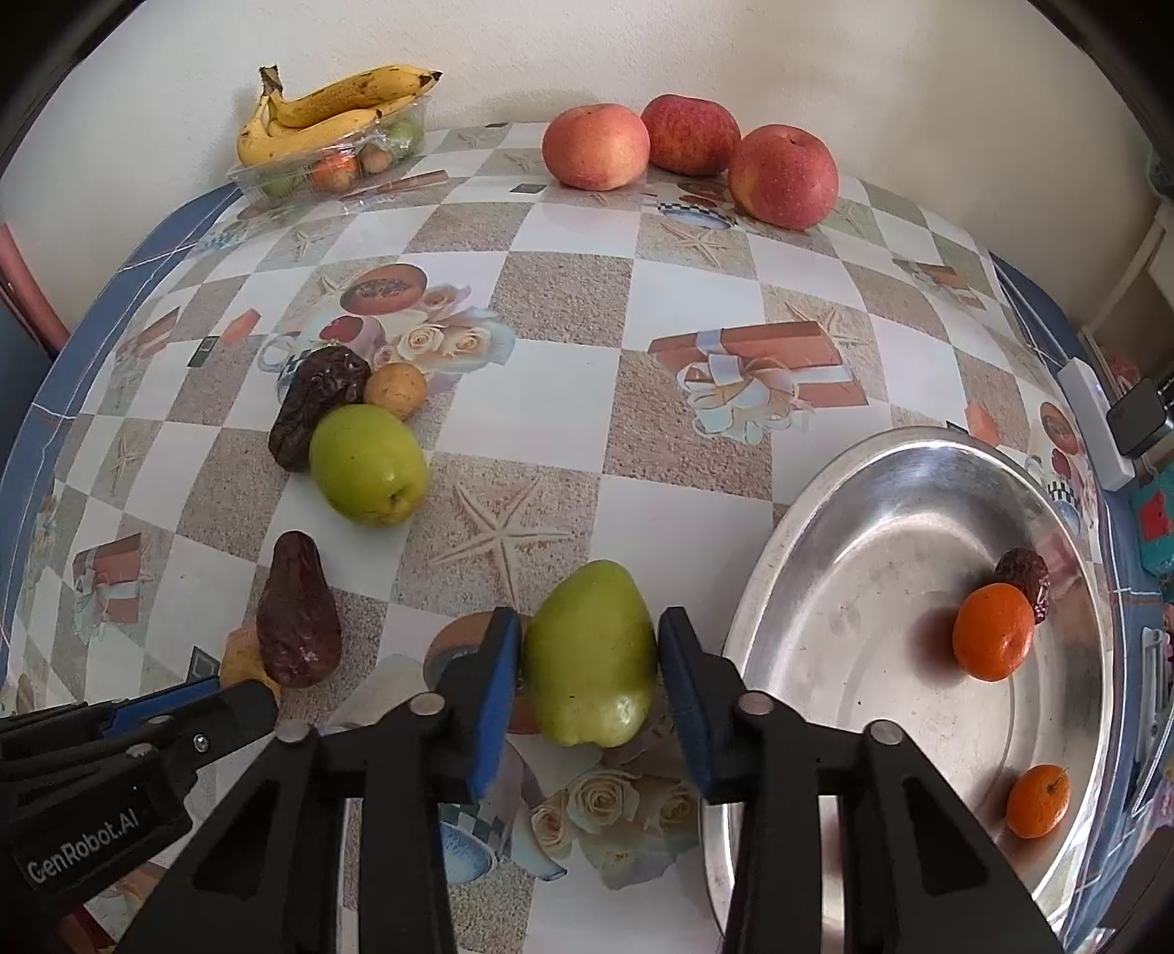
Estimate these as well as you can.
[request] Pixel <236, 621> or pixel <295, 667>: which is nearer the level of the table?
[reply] Pixel <236, 621>.
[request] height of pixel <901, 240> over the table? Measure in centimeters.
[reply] 0.0 cm.
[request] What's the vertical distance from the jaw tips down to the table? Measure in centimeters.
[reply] 1.5 cm.
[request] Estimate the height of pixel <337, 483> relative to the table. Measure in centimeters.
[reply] 2.8 cm.
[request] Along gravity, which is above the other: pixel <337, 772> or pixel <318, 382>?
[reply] Pixel <337, 772>.
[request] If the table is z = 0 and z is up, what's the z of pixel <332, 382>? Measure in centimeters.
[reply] 2.6 cm.
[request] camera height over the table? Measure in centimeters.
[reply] 14.8 cm.
